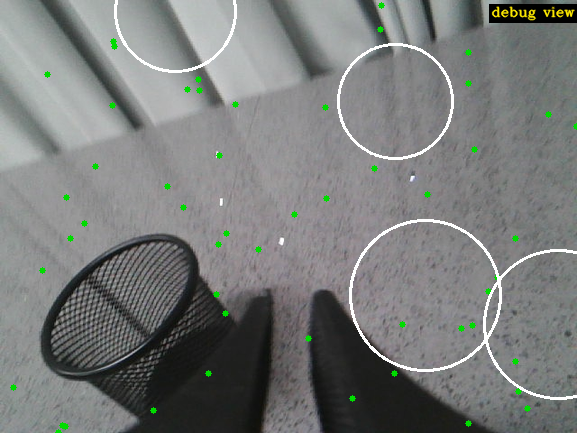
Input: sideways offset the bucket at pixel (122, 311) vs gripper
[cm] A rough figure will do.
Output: Left 11 cm
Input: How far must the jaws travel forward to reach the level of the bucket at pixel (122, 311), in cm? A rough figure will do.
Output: 15 cm
